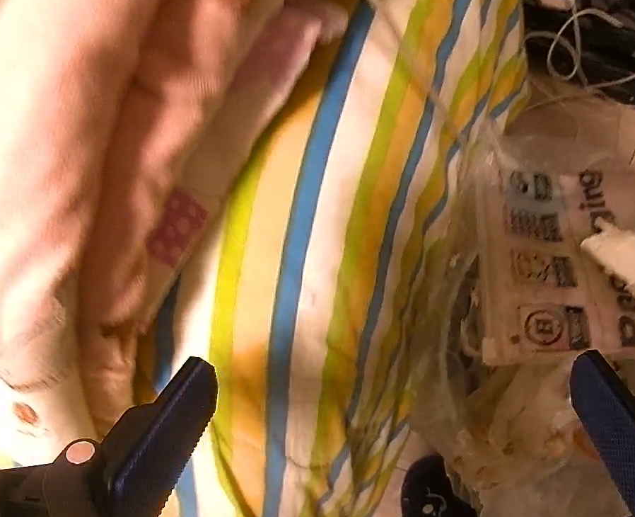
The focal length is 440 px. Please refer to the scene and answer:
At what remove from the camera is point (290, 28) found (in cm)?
14.7

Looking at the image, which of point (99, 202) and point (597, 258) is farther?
point (597, 258)

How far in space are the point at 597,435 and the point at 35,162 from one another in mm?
151

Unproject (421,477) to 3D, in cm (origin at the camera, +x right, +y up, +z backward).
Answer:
(12.9, -29.8, -52.1)

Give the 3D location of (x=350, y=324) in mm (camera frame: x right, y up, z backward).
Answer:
(16, -32, -212)

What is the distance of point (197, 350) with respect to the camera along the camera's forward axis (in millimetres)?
187

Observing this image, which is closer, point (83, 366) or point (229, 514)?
point (83, 366)

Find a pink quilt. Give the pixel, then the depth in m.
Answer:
(114, 10), 0.083 m

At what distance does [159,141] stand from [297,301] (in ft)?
0.317

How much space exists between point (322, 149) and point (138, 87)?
0.094 meters

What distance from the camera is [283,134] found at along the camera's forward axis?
0.604 ft

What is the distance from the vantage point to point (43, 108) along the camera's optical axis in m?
0.084

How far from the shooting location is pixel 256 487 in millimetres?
190

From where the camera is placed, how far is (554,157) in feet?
1.150

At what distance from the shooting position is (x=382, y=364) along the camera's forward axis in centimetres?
25.6

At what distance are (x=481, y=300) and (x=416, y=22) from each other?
154mm

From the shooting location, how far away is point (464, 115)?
0.829 feet

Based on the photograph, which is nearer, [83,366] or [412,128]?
[83,366]
